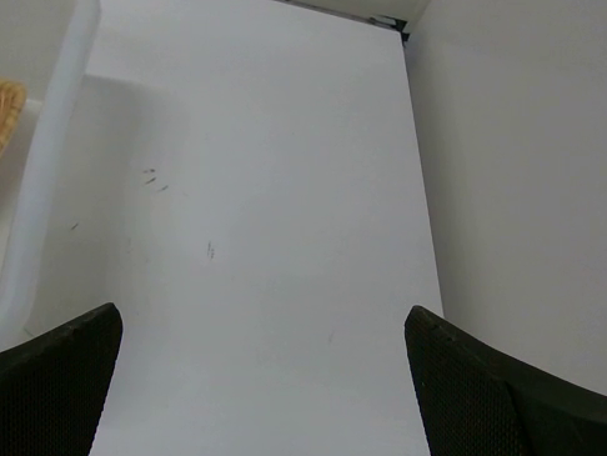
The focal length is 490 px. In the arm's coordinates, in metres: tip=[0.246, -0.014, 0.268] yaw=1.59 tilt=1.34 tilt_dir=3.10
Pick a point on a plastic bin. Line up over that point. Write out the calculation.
Plastic bin: at (15, 18)
Where the gripper would land: (190, 423)
Error right in the picture ≈ -0.178 m
Error up in the picture ≈ 0.300 m
Picture right, in the arm's axes = (cos(yaw), sin(yaw)) = (cos(1.59), sin(1.59)) = (-0.019, 1.000)
Picture up, in the arm's axes = (-sin(yaw), cos(yaw)) = (-1.000, -0.019)
Move = error right · picture right + error up · picture up = -0.178 · (-0.019, 1.000) + 0.300 · (-1.000, -0.019) = (-0.297, -0.184) m
New position = tip + move = (0.246, -0.014) + (-0.297, -0.184) = (-0.051, -0.198) m
Distance to move = √((-0.297)² + (-0.184)²) = 0.349 m
Lined up before the move (within 0.02 m)? 0.349 ≥ 0.02, so no
